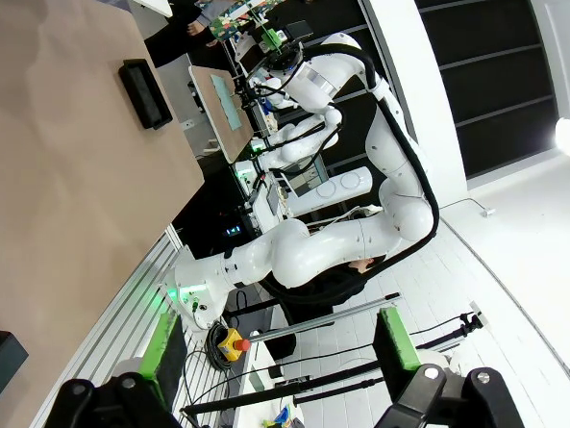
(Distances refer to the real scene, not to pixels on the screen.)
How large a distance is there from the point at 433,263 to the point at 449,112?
2.078 meters

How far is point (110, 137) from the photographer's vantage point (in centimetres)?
60.6

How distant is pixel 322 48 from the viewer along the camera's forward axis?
64.9 centimetres

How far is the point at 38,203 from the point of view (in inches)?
15.12

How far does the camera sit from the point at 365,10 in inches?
155.51

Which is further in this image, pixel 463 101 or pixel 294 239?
pixel 463 101

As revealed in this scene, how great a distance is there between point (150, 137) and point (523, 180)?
5.253 metres

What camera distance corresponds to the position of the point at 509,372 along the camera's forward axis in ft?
6.710

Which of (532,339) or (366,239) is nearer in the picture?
(366,239)

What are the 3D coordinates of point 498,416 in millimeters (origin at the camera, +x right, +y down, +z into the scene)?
(63, 59, 76)

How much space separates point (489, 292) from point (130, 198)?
3.284 meters

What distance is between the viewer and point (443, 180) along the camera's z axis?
454.7cm

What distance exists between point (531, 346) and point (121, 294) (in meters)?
2.853

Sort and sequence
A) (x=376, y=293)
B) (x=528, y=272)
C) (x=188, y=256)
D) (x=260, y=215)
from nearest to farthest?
(x=188, y=256) → (x=260, y=215) → (x=528, y=272) → (x=376, y=293)

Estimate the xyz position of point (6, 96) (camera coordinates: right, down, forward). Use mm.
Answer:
(-388, -166, 353)

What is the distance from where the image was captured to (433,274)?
3.512 metres

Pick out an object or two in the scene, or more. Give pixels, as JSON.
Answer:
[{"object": "PCB", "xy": [249, 4]}]

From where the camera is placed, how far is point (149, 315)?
30.10 inches
